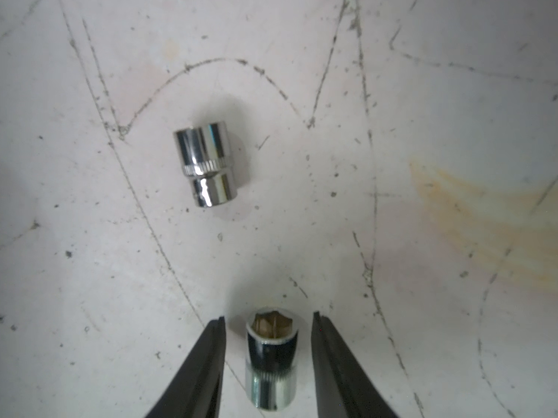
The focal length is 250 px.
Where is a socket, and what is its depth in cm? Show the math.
Pixel: (272, 361)
Opposite edges: (246, 359), (293, 360)
Apparent size = √((293 − 246)² + (360 − 359)²) = 47 px
Physical size ≈ 1.7 cm
Distance from the camera = focal length × physical size / apparent size = 250 × 1.7 / 47 = 9.0 cm
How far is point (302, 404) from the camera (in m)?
0.110
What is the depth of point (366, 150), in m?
0.096
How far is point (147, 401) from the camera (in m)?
0.110
